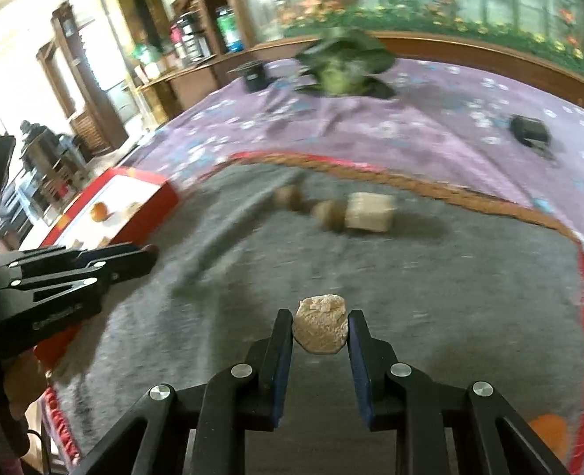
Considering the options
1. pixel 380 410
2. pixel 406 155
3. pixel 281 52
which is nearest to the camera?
pixel 380 410

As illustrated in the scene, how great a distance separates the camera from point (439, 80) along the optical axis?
0.386 metres

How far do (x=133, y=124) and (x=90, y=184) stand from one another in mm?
4047

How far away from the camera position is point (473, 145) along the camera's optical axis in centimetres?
24.6

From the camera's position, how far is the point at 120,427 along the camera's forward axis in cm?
5.0

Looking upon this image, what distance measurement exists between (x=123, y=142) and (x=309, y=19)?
3.212m

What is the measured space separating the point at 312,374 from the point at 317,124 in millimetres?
301

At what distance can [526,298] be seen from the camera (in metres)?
0.126

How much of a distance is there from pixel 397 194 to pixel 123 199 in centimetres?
36.1

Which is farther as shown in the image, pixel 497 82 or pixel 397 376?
pixel 497 82

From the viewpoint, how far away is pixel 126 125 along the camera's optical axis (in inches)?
133.95

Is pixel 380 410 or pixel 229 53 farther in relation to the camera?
pixel 229 53

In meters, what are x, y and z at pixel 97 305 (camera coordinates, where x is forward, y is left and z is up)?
(0.114, 0.104, -0.034)

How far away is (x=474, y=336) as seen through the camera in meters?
0.127

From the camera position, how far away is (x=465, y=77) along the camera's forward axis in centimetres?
38.7

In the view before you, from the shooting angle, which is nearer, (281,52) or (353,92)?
(353,92)

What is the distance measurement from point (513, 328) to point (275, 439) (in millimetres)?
158

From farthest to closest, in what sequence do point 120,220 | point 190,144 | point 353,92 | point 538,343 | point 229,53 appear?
point 229,53 → point 190,144 → point 353,92 → point 120,220 → point 538,343

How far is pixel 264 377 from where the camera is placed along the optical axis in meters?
0.076

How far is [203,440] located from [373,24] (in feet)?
4.651

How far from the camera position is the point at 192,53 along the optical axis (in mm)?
1456

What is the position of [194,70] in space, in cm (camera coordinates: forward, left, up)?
(133.1, 60.5, 99.7)

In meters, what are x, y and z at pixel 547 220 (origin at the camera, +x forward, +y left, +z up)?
(0.145, -0.204, 0.017)
